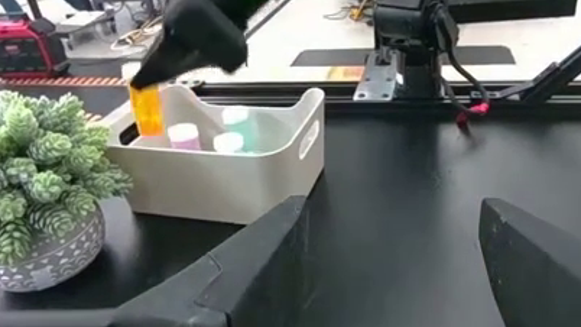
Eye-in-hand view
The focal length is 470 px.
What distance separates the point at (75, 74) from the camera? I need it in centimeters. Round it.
Roughly 327 cm
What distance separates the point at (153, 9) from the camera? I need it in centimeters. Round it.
Roughly 408 cm
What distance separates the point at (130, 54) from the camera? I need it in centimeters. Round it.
Roughly 351 cm
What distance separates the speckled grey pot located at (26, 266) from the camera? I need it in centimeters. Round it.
Roughly 38 cm
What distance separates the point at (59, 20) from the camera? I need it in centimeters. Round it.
Roughly 368 cm
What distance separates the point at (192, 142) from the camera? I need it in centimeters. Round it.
Roughly 48 cm
